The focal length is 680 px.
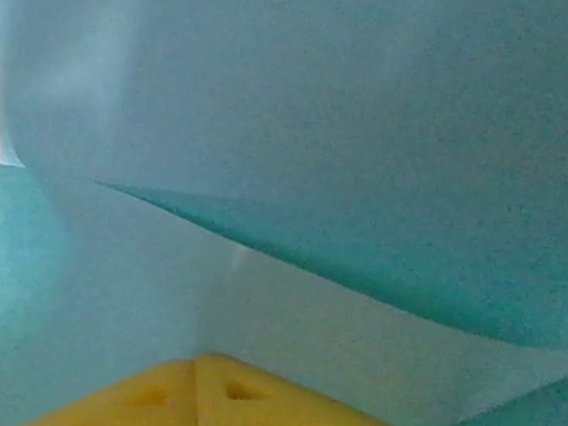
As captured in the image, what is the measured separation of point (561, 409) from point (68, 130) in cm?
7.3

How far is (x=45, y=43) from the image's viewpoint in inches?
3.87

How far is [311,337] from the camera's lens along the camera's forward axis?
8.1 centimetres

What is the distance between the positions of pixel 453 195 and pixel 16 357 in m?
0.09

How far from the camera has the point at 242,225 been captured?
8.4cm

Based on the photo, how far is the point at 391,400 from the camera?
7.7 centimetres

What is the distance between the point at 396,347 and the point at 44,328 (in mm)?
66

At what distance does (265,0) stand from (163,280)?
41mm

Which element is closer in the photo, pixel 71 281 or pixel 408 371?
pixel 408 371

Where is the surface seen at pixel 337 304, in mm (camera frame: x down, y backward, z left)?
(10, -78, -6)

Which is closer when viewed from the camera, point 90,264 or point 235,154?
point 235,154

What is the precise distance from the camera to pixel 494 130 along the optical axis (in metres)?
0.06

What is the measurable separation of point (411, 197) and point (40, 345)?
0.247 feet

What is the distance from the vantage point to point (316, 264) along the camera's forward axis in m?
0.08

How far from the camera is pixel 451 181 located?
67 millimetres

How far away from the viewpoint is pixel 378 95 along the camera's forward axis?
6.9cm

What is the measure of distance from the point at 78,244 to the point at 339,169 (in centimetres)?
4.9

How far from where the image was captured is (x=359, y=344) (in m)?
0.08

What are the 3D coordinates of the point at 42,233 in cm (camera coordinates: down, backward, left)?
(0.4, -10.9, 4.0)

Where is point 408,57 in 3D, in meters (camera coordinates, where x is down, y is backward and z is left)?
(-0.015, -0.066, -0.012)

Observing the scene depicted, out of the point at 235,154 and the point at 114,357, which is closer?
the point at 235,154
